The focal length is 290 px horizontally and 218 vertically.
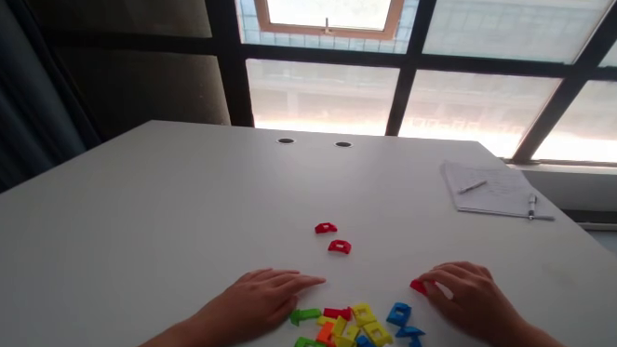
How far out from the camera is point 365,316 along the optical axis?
33.2cm

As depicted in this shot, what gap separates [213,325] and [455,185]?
26.83 inches

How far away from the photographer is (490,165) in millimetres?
881

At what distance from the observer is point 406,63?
1450mm

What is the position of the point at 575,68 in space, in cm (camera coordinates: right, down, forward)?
(124.9, -63.9, 143.5)

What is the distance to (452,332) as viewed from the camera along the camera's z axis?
1.007ft

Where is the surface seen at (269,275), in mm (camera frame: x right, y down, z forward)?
(-56, 189, 384)

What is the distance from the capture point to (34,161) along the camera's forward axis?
1668mm

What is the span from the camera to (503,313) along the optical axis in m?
0.286

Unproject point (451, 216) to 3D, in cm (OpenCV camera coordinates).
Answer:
(31.9, 12.3, 61.4)

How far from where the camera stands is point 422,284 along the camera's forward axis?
376mm

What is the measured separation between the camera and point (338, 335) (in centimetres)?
31.2

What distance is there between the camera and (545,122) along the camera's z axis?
1.619 m

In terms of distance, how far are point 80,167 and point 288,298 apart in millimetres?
835
